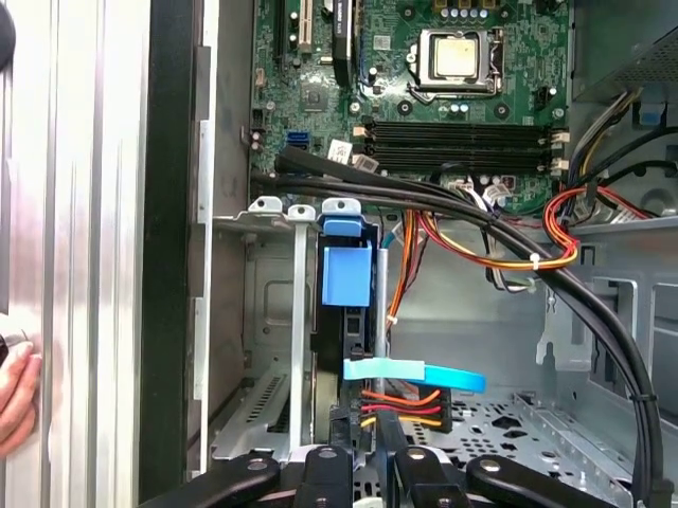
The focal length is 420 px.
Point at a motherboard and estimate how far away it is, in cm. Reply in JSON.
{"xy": [448, 89], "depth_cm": 32.3}
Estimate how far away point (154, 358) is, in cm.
17.4
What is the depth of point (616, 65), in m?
0.28
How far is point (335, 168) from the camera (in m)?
0.26
